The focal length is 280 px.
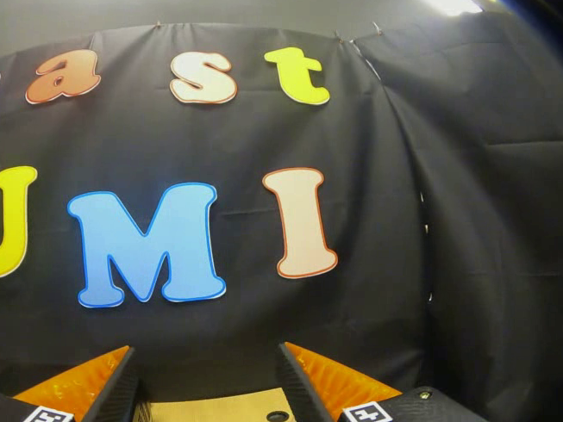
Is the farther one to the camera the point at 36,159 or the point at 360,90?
the point at 360,90

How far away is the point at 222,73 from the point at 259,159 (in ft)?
1.03

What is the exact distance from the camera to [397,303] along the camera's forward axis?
731 millimetres

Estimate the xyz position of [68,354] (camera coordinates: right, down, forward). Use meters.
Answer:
(-0.467, 0.381, 0.415)

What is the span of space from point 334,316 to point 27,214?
81.5 centimetres

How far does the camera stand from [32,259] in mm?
421

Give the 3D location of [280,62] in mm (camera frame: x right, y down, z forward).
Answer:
(35, -527, 762)

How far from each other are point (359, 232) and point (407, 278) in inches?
9.05

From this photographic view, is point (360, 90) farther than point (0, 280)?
Yes

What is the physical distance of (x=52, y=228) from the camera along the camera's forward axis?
0.45m

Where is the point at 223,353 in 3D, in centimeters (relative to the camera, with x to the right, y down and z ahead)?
(-11.5, 37.7, 56.0)

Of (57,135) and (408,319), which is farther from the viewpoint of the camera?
(408,319)

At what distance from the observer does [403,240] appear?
0.76 m

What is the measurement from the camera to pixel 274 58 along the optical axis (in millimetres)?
760

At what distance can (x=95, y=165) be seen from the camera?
1.692 ft

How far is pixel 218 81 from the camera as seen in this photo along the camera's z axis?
67.2 cm

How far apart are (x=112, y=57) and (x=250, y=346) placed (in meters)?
0.97

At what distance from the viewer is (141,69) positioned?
0.60 meters

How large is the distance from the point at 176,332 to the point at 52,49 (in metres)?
1.02

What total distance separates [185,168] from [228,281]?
0.30 meters

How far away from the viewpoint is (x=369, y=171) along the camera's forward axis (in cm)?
75.9
